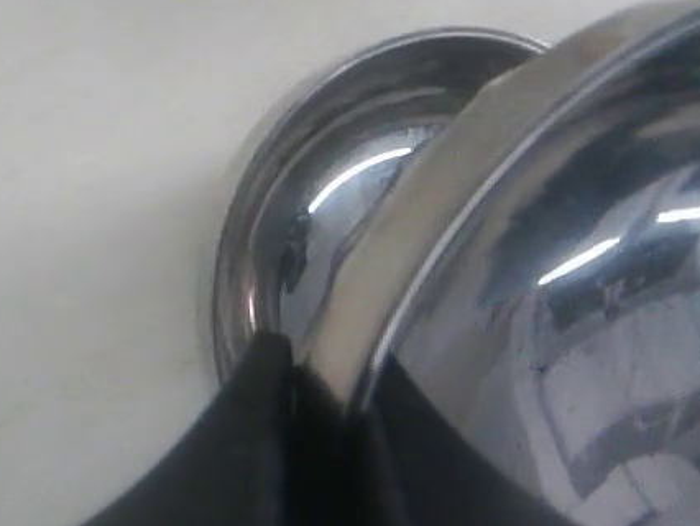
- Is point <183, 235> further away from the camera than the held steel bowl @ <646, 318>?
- Yes.
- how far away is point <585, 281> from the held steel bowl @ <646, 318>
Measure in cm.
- 1.5 centimeters.
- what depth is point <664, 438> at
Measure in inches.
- 6.2 inches.
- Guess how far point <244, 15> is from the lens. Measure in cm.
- 25.3 centimeters.
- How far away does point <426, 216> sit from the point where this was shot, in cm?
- 10.7 centimeters.
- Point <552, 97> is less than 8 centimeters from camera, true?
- No.
